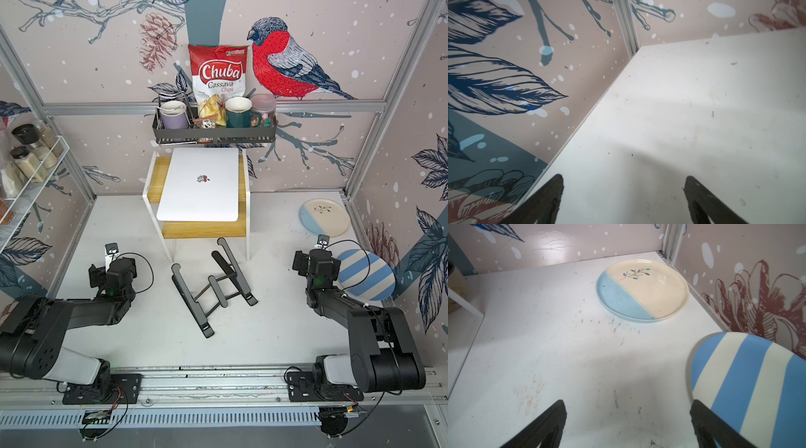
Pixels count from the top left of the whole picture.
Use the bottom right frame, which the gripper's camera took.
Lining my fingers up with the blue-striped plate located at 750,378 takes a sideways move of 184 mm right.
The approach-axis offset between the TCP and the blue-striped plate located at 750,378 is 79 mm.
